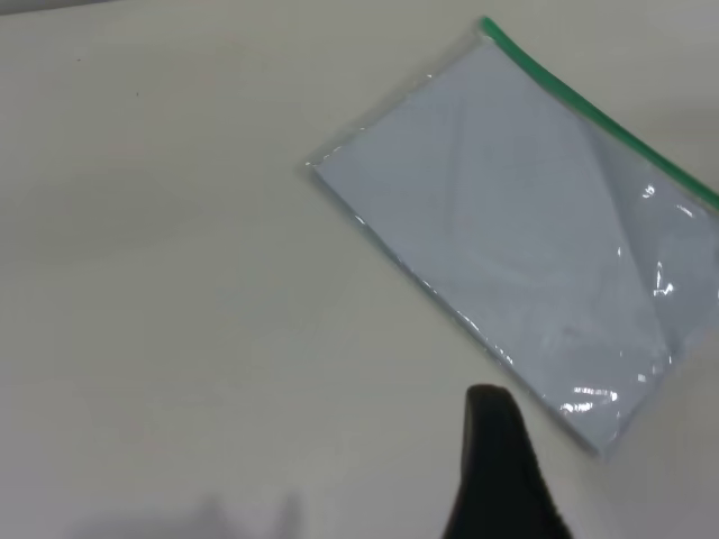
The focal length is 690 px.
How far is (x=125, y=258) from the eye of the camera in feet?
1.579

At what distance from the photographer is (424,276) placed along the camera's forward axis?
521 millimetres

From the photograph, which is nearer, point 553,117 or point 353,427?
point 353,427

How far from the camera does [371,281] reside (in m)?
0.513

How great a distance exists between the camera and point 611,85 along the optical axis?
62.5cm

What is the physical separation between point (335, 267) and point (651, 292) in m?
0.254

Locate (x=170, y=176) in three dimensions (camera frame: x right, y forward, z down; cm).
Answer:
(-14.5, 50.8, -7.4)

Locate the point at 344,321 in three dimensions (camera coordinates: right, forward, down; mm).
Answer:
(-17, 498, 32)

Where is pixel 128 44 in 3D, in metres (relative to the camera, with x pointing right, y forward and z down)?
(-0.185, 0.538, -0.181)

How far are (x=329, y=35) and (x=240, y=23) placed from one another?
73 mm

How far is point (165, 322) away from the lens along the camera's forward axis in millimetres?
473

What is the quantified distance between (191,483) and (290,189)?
0.223 meters

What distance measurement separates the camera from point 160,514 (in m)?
0.432

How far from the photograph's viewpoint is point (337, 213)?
1.728 ft

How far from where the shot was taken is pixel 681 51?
0.657 meters

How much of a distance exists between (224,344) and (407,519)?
17.1cm

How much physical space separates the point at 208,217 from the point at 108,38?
0.547 feet

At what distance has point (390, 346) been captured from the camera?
498mm

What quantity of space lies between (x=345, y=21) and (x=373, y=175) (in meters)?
0.148

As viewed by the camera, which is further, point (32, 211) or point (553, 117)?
point (553, 117)
